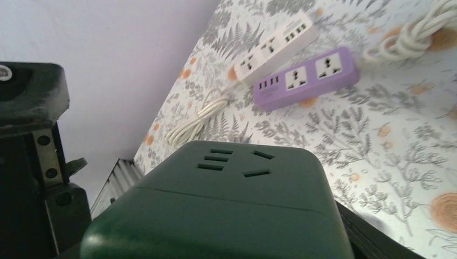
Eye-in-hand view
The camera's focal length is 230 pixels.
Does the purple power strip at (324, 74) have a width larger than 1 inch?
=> yes
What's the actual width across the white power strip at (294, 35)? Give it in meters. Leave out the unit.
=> 0.056
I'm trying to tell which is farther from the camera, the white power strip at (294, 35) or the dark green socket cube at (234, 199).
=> white power strip
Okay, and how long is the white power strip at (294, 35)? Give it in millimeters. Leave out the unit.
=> 158
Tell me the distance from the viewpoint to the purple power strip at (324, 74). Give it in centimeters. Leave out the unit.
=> 33.5
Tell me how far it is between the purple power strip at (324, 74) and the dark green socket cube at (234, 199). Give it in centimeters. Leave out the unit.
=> 31.7
